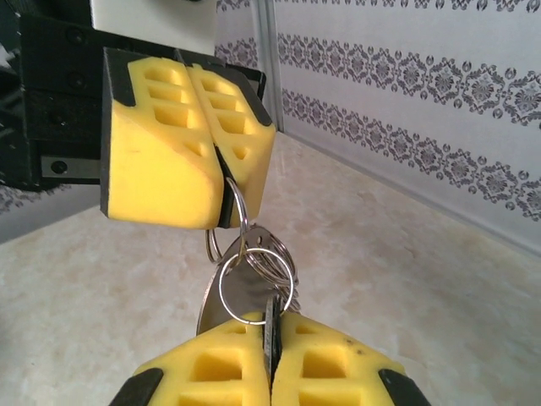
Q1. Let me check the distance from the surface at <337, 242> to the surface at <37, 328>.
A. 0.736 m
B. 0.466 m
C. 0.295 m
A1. B. 0.466 m

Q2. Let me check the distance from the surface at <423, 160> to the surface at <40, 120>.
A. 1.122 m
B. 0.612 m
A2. B. 0.612 m

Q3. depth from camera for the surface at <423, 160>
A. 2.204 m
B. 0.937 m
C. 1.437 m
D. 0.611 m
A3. D. 0.611 m

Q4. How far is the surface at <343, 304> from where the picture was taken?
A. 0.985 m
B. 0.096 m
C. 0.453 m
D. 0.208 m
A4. C. 0.453 m

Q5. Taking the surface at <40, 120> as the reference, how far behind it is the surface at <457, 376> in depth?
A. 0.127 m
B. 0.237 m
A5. B. 0.237 m

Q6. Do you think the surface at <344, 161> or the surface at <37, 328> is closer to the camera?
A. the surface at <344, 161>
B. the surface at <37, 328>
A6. B. the surface at <37, 328>

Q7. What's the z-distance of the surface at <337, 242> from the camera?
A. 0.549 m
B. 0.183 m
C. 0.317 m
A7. A. 0.549 m

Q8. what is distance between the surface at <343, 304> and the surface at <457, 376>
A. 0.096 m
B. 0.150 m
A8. B. 0.150 m

